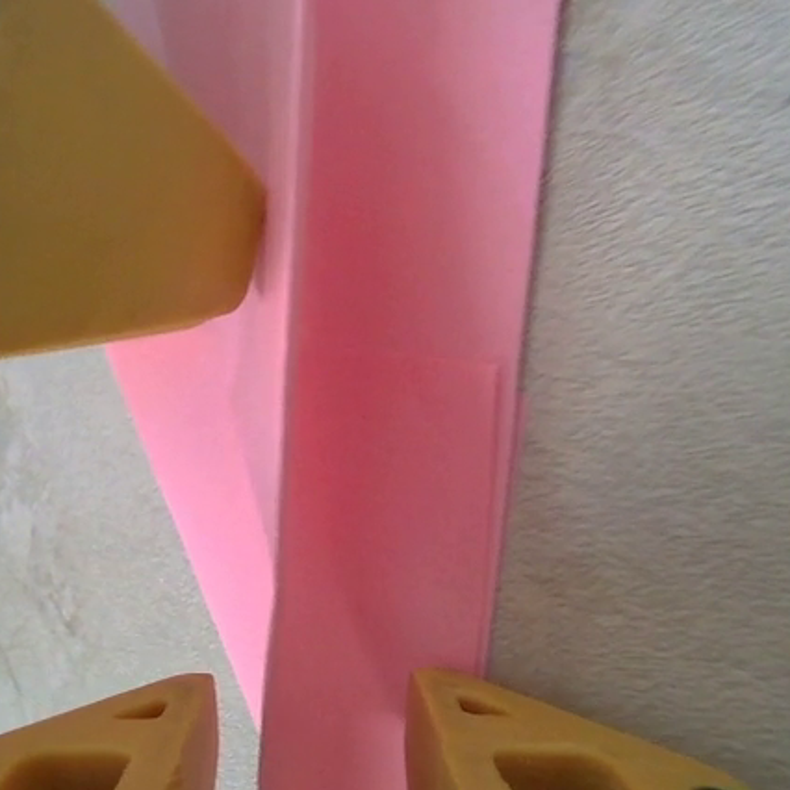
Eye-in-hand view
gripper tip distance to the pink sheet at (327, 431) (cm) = 3.8
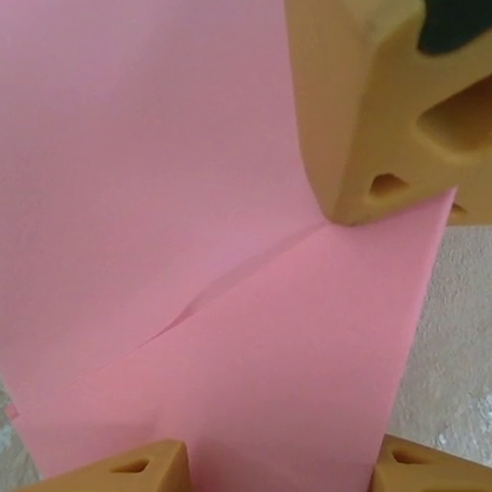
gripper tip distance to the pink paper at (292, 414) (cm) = 0.9
